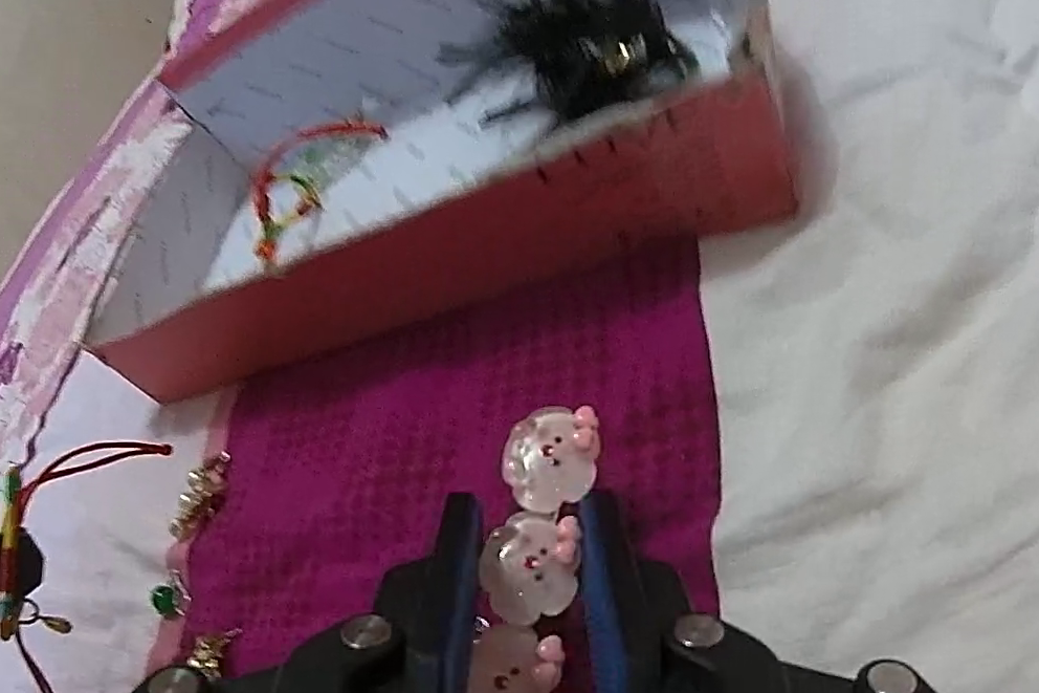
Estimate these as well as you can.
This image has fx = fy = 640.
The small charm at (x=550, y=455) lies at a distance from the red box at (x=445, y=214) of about 2.9 inches.
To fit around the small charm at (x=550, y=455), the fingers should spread 0.7 inches.
